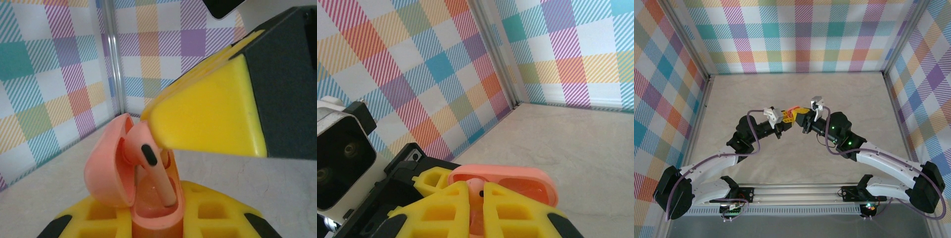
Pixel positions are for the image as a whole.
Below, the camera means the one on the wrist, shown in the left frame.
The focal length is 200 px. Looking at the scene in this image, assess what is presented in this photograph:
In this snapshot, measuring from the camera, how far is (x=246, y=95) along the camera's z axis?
2.37 inches

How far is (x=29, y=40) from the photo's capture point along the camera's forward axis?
20.93 inches

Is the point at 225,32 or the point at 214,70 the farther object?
the point at 225,32

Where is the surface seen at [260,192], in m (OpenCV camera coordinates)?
(0.237, 0.164, 0.437)

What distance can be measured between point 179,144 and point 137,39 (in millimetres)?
770

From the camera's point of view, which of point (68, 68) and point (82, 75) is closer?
point (68, 68)

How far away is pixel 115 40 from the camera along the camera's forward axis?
79.1cm

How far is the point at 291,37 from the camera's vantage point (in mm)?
65

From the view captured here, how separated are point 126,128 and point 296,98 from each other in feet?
0.22

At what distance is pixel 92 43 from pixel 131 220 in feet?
2.54

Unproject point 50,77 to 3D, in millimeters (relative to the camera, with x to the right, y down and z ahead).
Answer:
(-327, -131, 601)

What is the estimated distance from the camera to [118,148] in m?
0.07

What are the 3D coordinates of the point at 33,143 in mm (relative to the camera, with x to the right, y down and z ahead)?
(-367, 71, 576)

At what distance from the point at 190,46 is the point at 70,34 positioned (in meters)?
0.41

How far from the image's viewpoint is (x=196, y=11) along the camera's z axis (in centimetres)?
62.8

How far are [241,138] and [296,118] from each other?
2.1cm

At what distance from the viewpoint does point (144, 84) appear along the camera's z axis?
0.83 meters

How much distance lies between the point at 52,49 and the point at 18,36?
0.317 ft

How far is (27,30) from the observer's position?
525mm

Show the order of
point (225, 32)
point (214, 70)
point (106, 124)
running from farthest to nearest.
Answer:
1. point (106, 124)
2. point (225, 32)
3. point (214, 70)

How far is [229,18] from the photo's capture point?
592 millimetres

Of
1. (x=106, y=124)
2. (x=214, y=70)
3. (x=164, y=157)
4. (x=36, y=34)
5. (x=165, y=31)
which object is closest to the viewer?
(x=214, y=70)

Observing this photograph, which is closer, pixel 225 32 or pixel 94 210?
pixel 94 210
